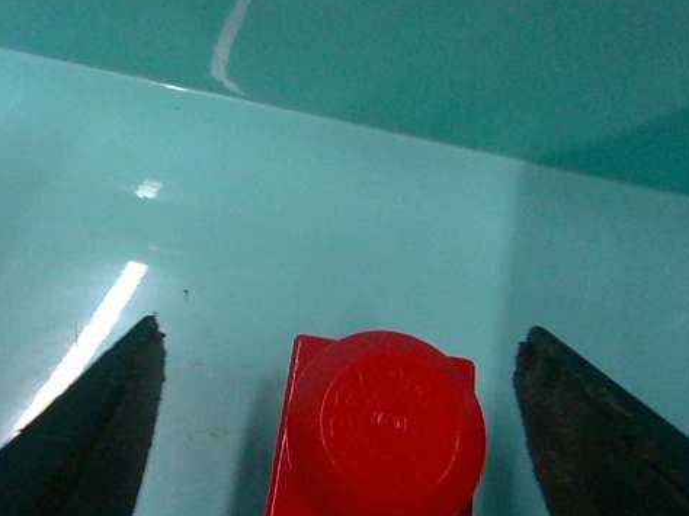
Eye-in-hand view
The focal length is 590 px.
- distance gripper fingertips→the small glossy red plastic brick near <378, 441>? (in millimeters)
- ~25 millimeters
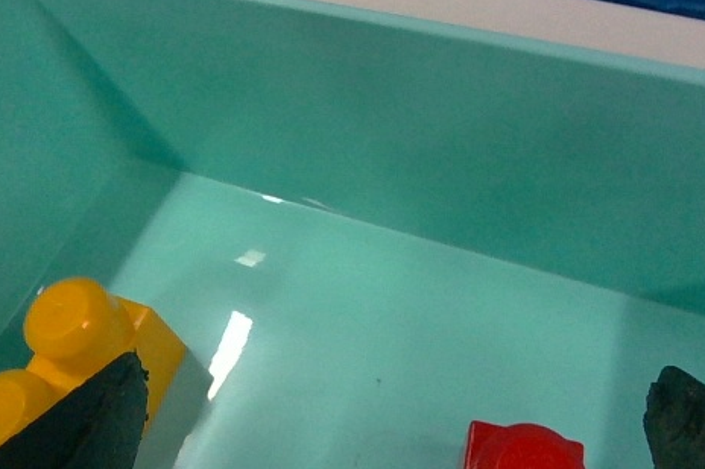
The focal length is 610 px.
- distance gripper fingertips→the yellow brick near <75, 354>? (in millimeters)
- ~117 millimeters
